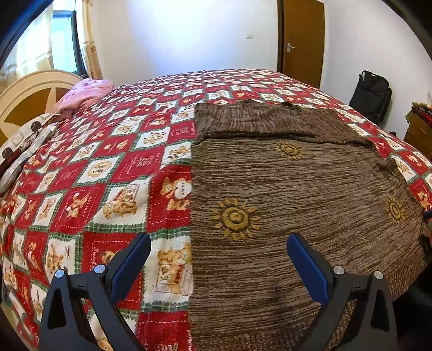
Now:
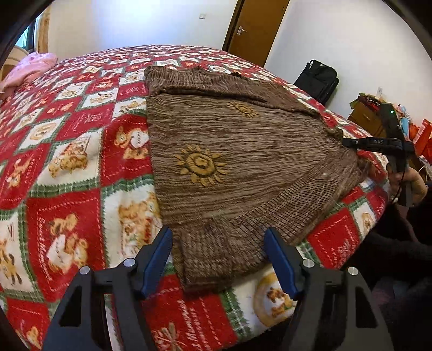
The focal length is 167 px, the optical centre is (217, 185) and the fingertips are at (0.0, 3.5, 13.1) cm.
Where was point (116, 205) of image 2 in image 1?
[156, 250]
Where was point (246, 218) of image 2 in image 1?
[268, 273]
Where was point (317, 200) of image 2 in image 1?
[350, 254]
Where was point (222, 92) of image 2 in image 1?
[268, 132]
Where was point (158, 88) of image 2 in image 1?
[203, 134]
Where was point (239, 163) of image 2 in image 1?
[274, 217]
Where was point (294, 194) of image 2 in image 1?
[326, 249]
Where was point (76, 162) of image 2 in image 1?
[126, 208]
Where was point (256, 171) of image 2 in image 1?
[290, 225]
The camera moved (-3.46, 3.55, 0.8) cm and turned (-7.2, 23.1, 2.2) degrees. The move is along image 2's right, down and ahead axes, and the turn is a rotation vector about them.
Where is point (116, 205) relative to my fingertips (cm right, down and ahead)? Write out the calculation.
Match in image 1: (156, 250)
Lens distortion: too large to triangulate
Depth by eye: about 11.6 cm
Right of the camera: about -8.1 cm
Down from the camera: about 1.6 cm
Offset = (right, down, depth) - fingertips = (-8.1, 1.6, 11.6) - (0.0, 3.5, 13.1) = (-8.1, -1.9, -1.5) cm
Between the fingers? no
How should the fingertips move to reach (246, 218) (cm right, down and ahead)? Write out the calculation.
Match in image 1: (268, 273)
Lens distortion: too large to triangulate
Depth by eye: about 14.2 cm
Right of the camera = (x - centre x) * depth / focal length = (246 - 217) * 14.2 / 167 = 2.5 cm
Down from the camera = (y - centre y) * depth / focal length = (218 - 185) * 14.2 / 167 = 2.8 cm
Offset = (right, down, depth) - fingertips = (2.5, 2.8, 14.2) - (0.0, 3.5, 13.1) = (2.5, -0.7, 1.1) cm
Between the fingers? maybe
